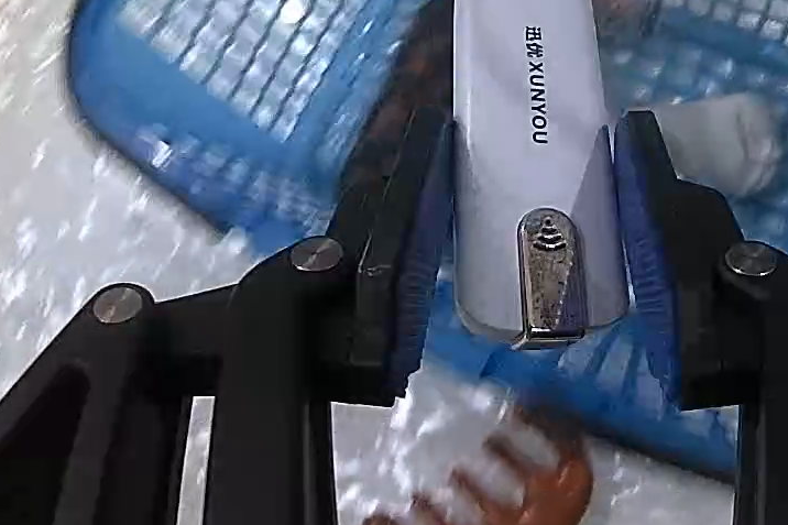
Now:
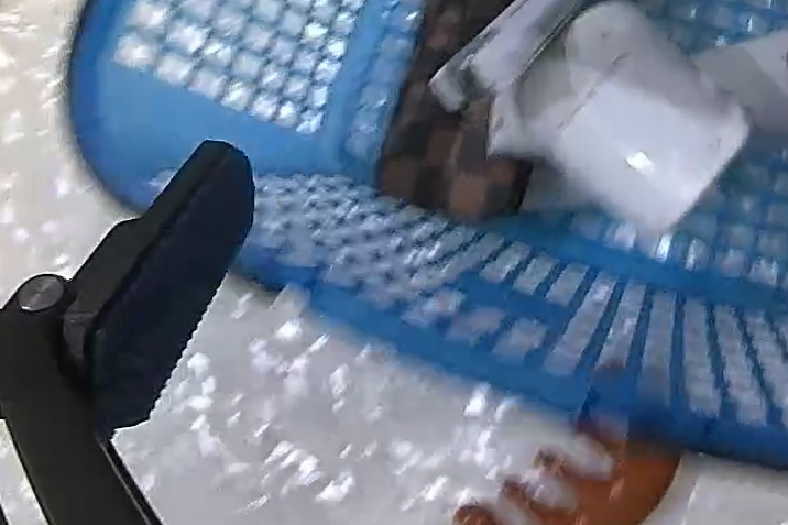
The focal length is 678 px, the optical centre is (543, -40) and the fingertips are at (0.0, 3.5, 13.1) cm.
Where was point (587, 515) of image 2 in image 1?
out of view
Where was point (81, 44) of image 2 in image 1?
[85, 14]
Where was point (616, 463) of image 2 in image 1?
[529, 490]
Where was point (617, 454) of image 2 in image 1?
[531, 482]
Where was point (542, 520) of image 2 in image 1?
out of view
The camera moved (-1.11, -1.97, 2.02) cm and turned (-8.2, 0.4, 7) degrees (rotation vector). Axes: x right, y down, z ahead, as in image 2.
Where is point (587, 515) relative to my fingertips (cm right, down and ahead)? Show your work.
In image 1: out of view, so can't triangulate
Depth by eye ~ 18.7 cm
Right of the camera ~ 1.6 cm
Down from the camera ~ 20.5 cm
Offset = (right, down, depth) - fingertips = (1.6, 20.5, 18.7) - (0.0, 3.5, 13.1) = (1.6, 17.0, 5.6) cm
Between the fingers? no
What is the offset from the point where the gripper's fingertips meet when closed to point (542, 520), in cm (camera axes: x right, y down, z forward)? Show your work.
In image 1: out of view, so can't triangulate
Depth by eye ~ 18.9 cm
Right of the camera ~ 0.0 cm
Down from the camera ~ 20.9 cm
Offset = (right, down, depth) - fingertips = (0.0, 20.9, 18.9) - (0.0, 3.5, 13.1) = (0.0, 17.4, 5.8) cm
Between the fingers? no
